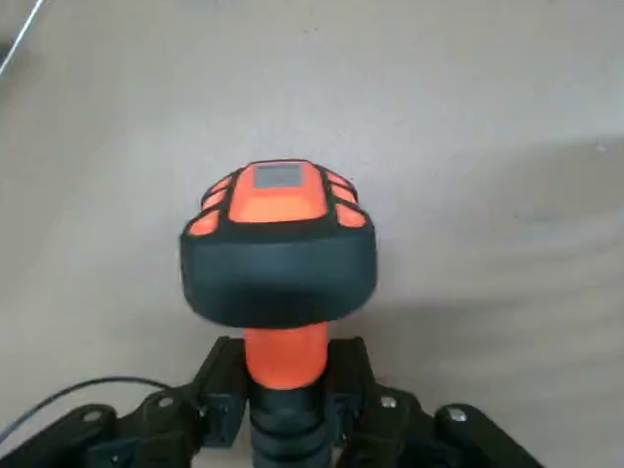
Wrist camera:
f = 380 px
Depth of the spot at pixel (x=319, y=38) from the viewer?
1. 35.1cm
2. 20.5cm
2
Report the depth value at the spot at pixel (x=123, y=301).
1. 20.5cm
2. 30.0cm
1
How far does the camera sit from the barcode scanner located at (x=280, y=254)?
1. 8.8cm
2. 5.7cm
1
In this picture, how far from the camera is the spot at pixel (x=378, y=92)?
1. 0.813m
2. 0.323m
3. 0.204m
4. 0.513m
3
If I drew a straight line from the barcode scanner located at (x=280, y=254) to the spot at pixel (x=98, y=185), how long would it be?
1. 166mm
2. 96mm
1
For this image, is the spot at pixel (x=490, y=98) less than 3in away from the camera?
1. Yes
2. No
2
